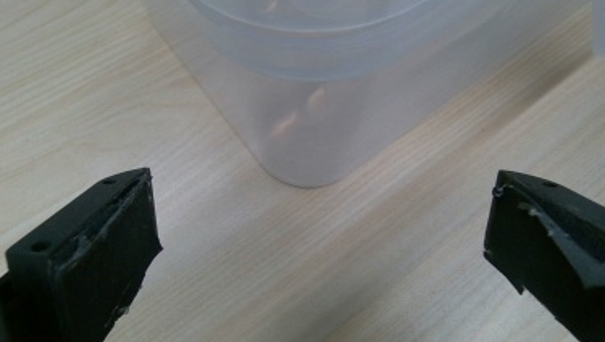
the box wall seen at (294,116) depth value: 18.6cm
sensor-to-pixel (342,179) distance: 17.4cm
far object pixel (391,160) vs pixel (523,4): pixel (523,4)
far object pixel (420,34) vs pixel (231,284): pixel (420,34)
pixel (346,91) depth: 19.2cm
true distance pixel (567,302) to pixel (420,34): 17.3cm
viewer distance to pixel (567,302): 7.0cm
